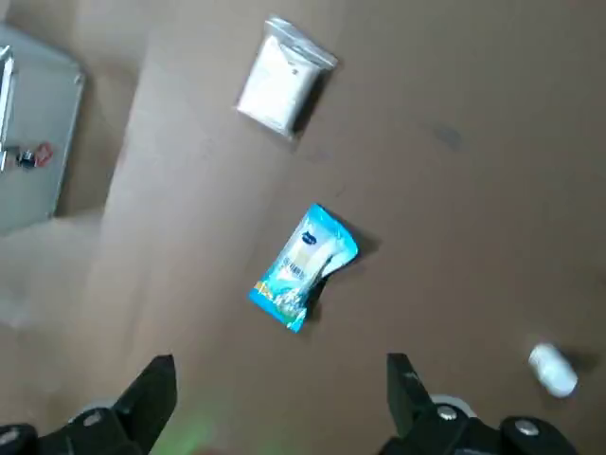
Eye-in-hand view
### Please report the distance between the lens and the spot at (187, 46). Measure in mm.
478

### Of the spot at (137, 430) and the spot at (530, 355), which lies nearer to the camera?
spot at (137, 430)

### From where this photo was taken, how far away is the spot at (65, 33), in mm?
502

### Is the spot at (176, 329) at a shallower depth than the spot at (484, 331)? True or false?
False

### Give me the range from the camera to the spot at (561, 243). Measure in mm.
462

